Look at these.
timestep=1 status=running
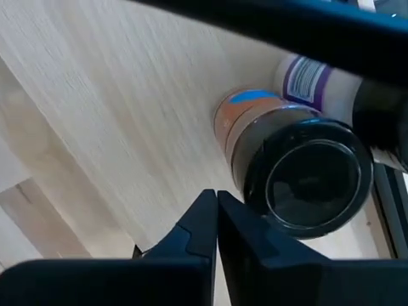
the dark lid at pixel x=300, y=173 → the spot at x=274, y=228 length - 1 inch
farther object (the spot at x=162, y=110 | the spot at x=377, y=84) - The spot at x=162, y=110
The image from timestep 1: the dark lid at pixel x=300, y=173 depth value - 4 inches
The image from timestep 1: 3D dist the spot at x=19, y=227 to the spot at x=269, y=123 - 10 inches
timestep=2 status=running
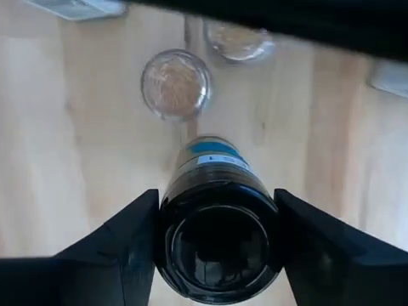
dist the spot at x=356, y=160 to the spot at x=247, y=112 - 3 inches
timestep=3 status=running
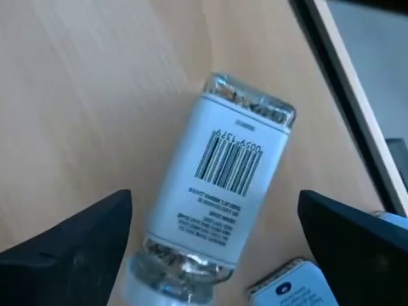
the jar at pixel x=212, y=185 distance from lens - 4 inches
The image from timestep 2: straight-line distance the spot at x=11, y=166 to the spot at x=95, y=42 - 5 inches
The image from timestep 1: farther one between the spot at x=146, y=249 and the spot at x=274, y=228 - The spot at x=146, y=249
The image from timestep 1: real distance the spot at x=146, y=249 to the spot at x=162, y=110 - 4 inches
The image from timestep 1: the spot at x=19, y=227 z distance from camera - 10 inches
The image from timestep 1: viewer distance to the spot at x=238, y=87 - 7 inches
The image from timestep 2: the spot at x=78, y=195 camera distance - 9 inches
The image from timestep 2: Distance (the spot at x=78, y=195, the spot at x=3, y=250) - 4 inches
